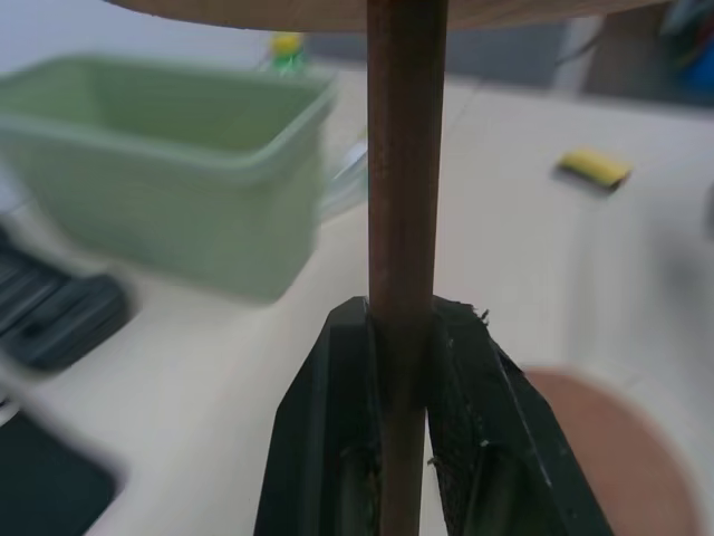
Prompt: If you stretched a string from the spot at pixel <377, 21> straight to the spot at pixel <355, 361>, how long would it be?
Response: 2.2 inches

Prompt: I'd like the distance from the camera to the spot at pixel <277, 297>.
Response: Approximately 14.5 inches.

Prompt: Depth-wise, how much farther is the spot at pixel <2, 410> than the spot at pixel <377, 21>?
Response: Roughly 9.2 inches.

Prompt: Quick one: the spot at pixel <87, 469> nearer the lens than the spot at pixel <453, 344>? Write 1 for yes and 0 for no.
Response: 0

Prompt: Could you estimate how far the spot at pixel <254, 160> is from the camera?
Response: Maybe 10.0 inches.

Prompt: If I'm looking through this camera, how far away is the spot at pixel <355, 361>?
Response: Roughly 2.8 inches from the viewpoint.

